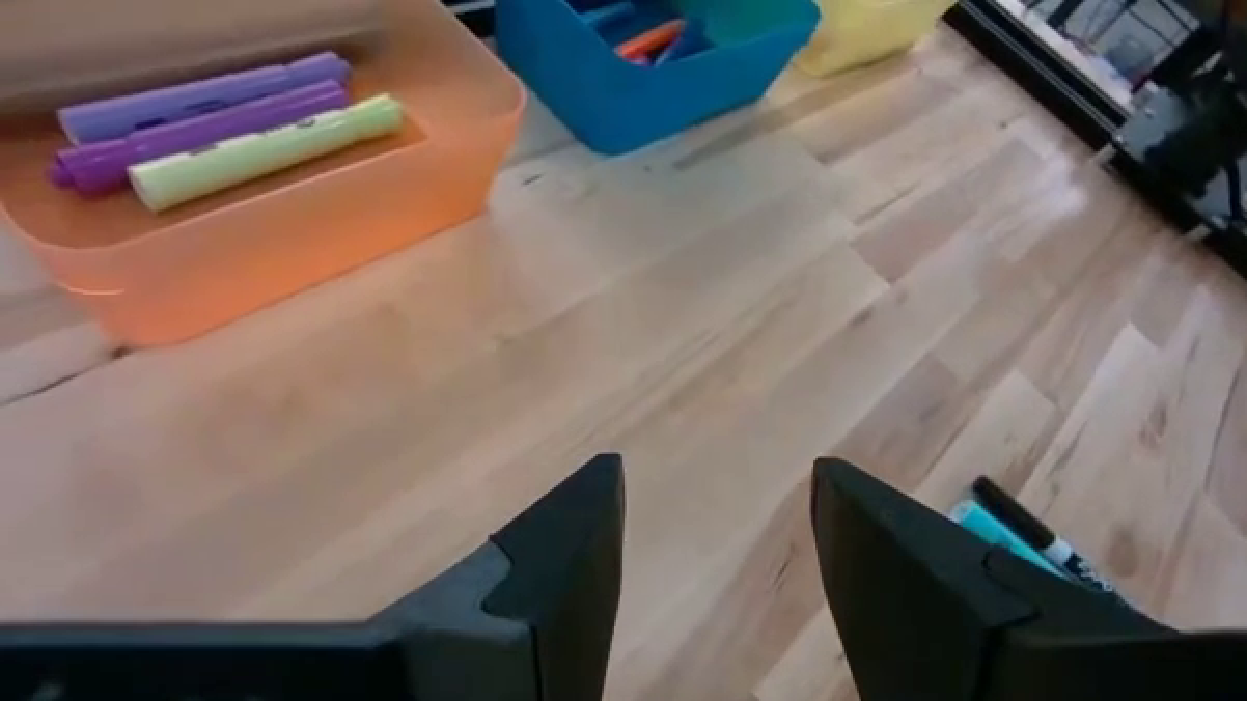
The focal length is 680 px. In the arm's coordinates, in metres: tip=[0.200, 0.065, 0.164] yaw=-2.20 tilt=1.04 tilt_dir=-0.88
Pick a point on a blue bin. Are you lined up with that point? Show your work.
Blue bin: at (625, 102)
Spot straight below the gripper: (517, 693)
Offset right in the image ≈ 0.007 m
Offset up in the image ≈ 0.280 m
Image right, in the arm's axes = (cos(yaw), sin(yaw)) = (cos(-2.20), sin(-2.20)) = (-0.589, -0.808)
Image up, in the arm's axes = (-sin(yaw), cos(yaw)) = (0.808, -0.589)
Move = offset right × image right + offset up × image up = 0.007 × (-0.589, -0.808) + 0.280 × (0.808, -0.589) = (0.222, -0.171) m
Target = tip + move = (0.200, 0.065) + (0.222, -0.171) = (0.422, -0.106) m
Length of the move = √(0.222² + (-0.171)²) = 0.280 m
Lined up (within 0.02 m)? 0.280 ≥ 0.02, so no
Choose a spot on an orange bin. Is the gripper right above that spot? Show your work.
Orange bin: at (169, 272)
Spot straight below the gripper: (517, 693)
Offset right in the image ≈ -0.142 m
Offset up in the image ≈ 0.108 m
Image right, in the arm's axes = (cos(yaw), sin(yaw)) = (cos(-2.20), sin(-2.20)) = (-0.589, -0.808)
Image up, in the arm's axes = (-sin(yaw), cos(yaw)) = (0.808, -0.589)
Move = offset right × image right + offset up × image up = -0.142 × (-0.589, -0.808) + 0.108 × (0.808, -0.589) = (0.171, 0.051) m
Target = tip + move = (0.200, 0.065) + (0.171, 0.051) = (0.371, 0.116) m
Length of the move = √(0.171² + 0.051²) = 0.178 m
Lined up (within 0.02 m)? 0.178 ≥ 0.02, so no
